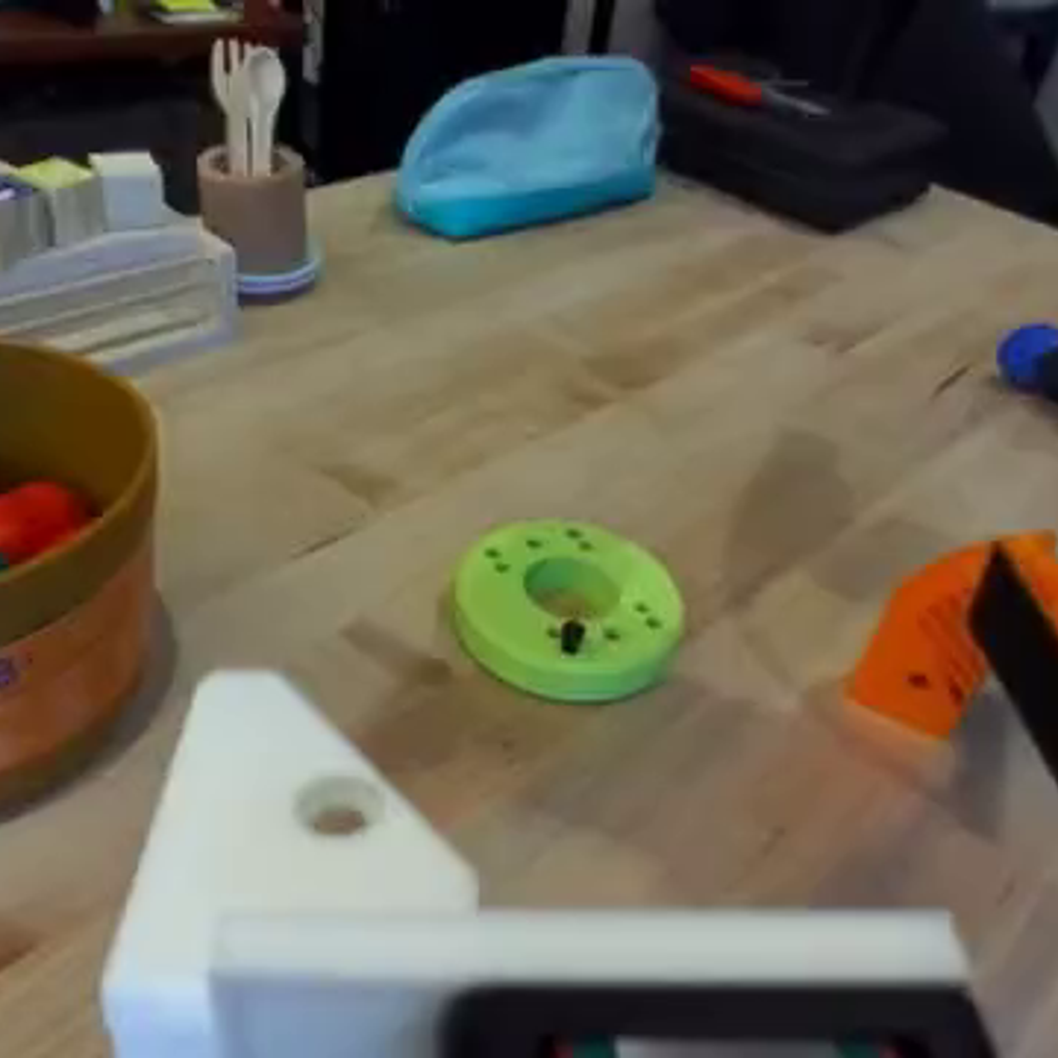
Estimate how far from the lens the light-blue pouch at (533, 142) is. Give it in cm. 72.5 centimetres.
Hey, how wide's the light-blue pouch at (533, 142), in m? 0.099 metres.
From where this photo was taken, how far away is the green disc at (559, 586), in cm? 43.1 centimetres.
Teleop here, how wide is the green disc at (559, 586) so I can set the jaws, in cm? 8.8 centimetres.
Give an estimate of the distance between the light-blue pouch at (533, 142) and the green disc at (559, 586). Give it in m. 0.411 metres.
